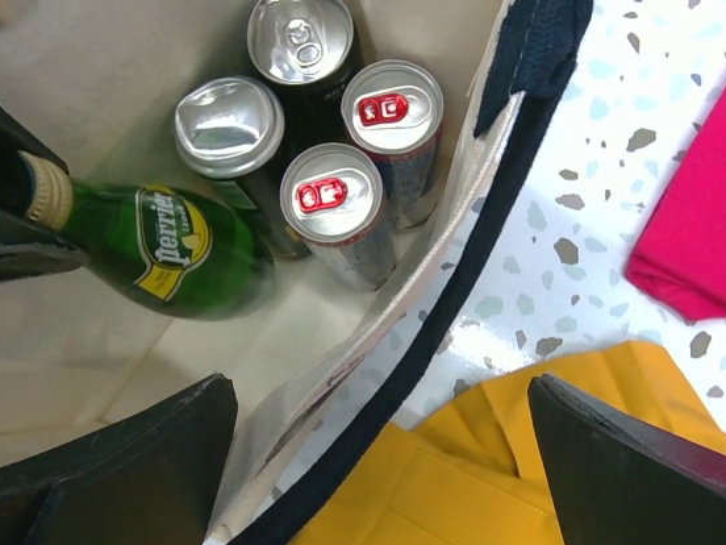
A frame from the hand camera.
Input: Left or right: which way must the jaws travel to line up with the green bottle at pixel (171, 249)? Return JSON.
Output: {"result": "left"}
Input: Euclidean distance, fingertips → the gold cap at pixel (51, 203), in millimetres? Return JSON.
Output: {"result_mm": 124}
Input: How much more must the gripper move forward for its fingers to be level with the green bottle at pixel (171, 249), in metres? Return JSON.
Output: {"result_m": 0.093}
